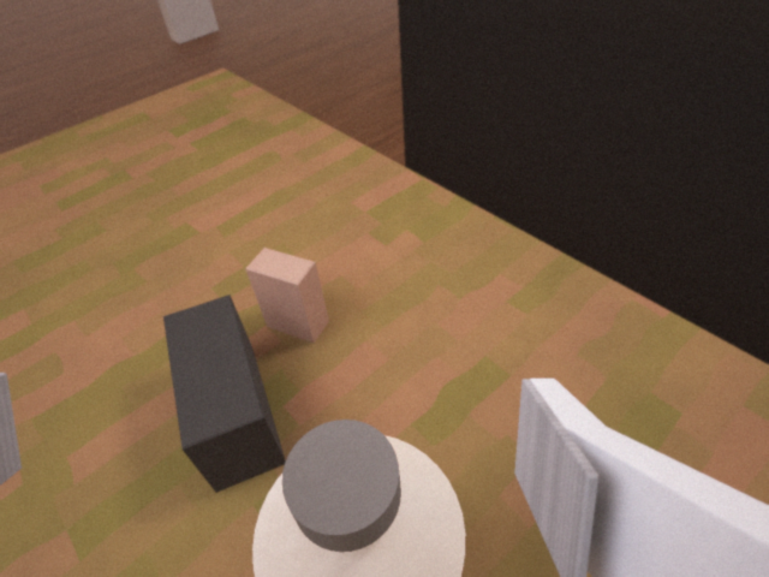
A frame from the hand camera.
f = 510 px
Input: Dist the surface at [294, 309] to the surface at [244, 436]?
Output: 3.7in
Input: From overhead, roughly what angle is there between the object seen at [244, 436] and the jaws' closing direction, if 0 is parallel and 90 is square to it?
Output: 67°
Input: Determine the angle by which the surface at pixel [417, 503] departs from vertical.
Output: 36°
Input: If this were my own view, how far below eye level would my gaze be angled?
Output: 47°
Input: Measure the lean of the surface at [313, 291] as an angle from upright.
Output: 0°
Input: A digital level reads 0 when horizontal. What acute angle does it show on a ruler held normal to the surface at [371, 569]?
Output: 36°
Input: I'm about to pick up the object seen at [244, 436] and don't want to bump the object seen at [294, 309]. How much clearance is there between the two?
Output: 0.7in
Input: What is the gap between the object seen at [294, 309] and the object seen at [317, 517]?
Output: 4.9in
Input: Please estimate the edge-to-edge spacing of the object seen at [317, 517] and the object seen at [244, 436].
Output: 2.1in
